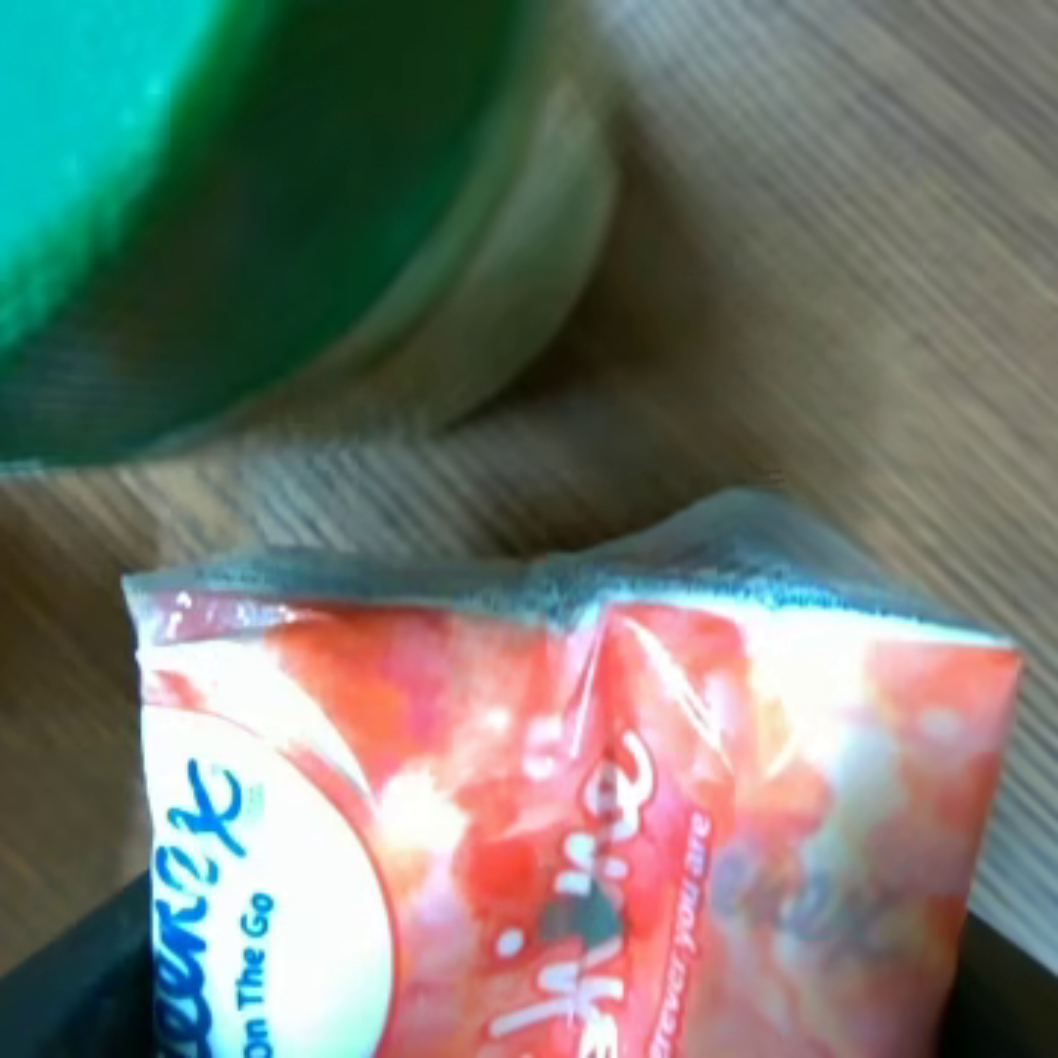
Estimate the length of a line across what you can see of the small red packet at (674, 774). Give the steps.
True size: about 5.6 cm
Edge pixels: (147, 779), (996, 771)
Size in the image = sqrt((996 - 147)^2 + (779 - 771)^2) = 849 px
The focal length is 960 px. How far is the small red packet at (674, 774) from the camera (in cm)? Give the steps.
Distance from the camera = focal length * true size / size in the image = 960 * 5.6 / 849 = 6.3 cm
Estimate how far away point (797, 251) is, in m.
0.110
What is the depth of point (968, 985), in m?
0.065
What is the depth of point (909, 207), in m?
0.108
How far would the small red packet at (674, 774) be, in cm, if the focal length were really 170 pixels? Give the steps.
Distance from the camera = focal length * true size / size in the image = 170 * 5.6 / 849 = 1.1 cm
